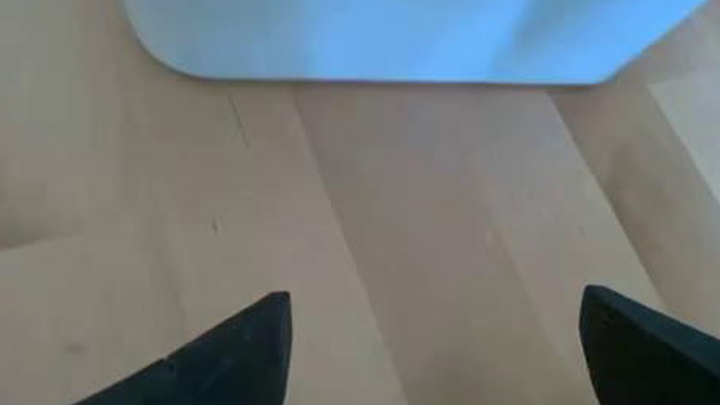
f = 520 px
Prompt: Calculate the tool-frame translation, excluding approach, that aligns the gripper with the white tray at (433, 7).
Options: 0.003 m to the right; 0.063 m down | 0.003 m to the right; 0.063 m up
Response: 0.003 m to the right; 0.063 m up

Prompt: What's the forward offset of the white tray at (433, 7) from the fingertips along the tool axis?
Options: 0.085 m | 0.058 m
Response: 0.058 m

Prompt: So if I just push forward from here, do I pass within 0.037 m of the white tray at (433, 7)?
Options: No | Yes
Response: No

